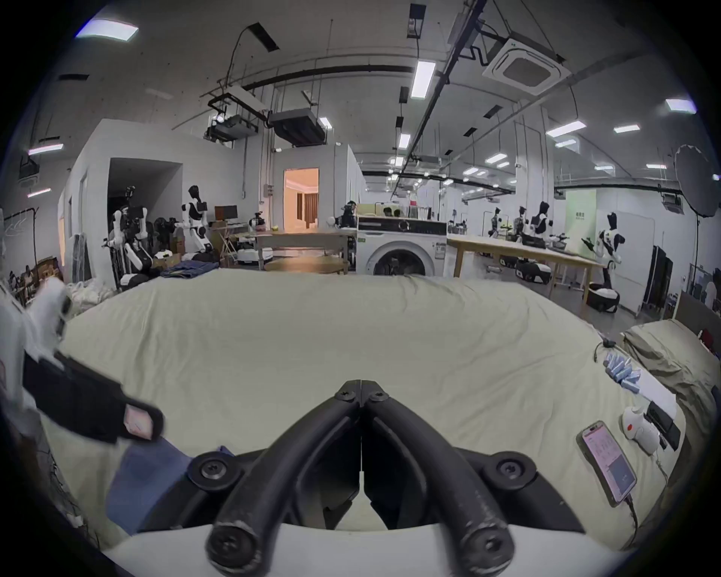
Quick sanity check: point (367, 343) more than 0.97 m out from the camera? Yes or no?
No
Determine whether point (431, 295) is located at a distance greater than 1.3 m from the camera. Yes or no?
No
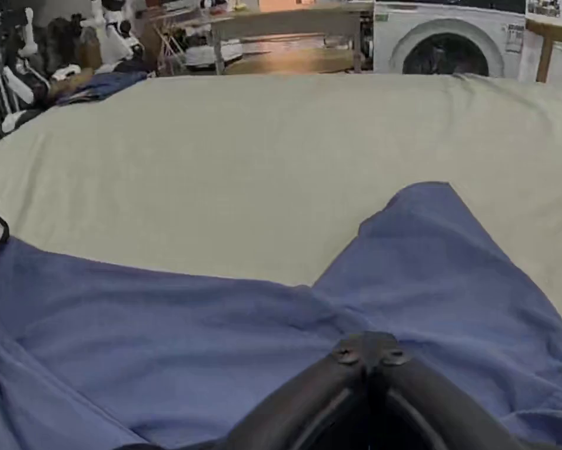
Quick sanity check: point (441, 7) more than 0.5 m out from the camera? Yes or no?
Yes
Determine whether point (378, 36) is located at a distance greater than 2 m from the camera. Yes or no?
No
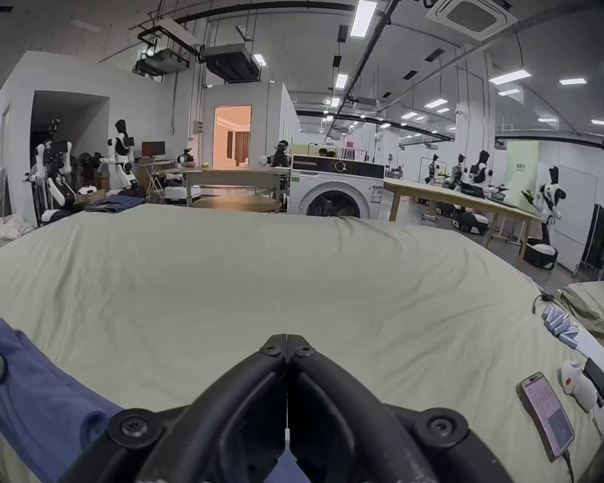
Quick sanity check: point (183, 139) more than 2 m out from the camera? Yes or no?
Yes
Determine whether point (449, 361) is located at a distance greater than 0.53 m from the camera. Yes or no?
No
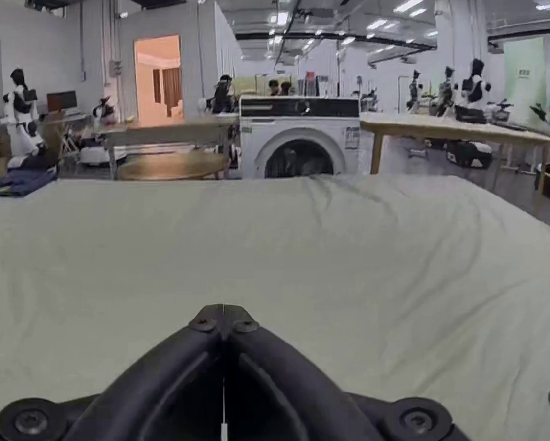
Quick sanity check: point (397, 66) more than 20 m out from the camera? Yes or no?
No
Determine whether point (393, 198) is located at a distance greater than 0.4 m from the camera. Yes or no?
Yes
